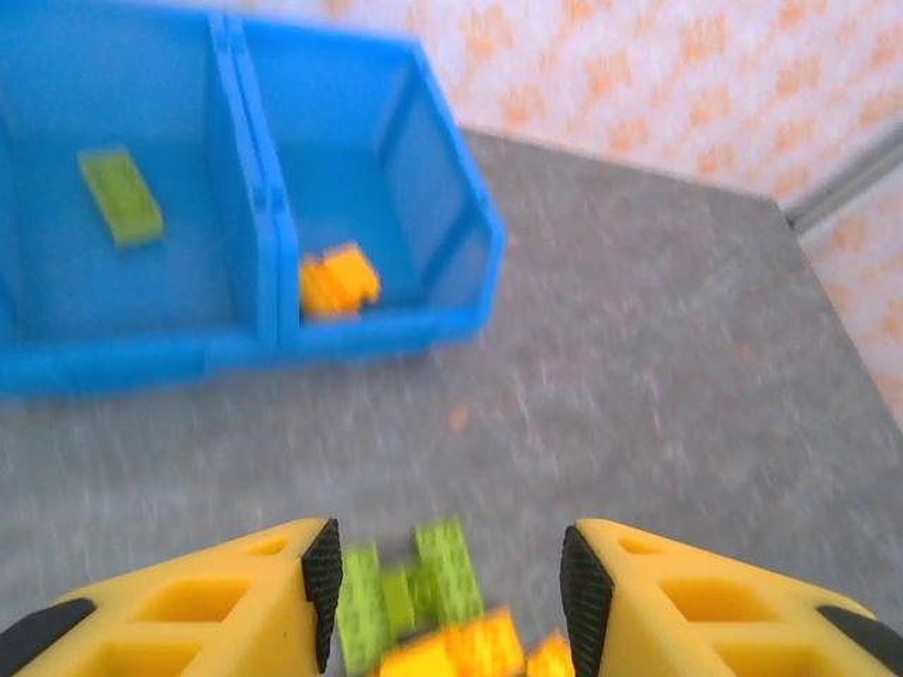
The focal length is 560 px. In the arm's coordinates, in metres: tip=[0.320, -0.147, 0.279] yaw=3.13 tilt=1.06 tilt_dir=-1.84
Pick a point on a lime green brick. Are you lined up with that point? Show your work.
Lime green brick: pixel (123, 198)
Where the gripper would land, going straight down: (261, 639)
Error right in the picture: about -0.139 m
Error up in the picture: about 0.264 m
Picture right, in the arm's axes = (cos(yaw), sin(yaw)) = (cos(3.13), sin(3.13)) = (-1.000, 0.012)
Picture up, in the arm's axes = (-sin(yaw), cos(yaw)) = (-0.012, -1.000)
Move = error right * picture right + error up * picture up = -0.139 * (-1.000, 0.012) + 0.264 * (-0.012, -1.000) = (0.136, -0.266) m
New position = tip + move = (0.320, -0.147) + (0.136, -0.266) = (0.456, -0.413) m
Length of the move = sqrt(0.136^2 + (-0.266)^2) = 0.299 m
Lined up (within 0.02 m)? 0.299 >= 0.02, so no
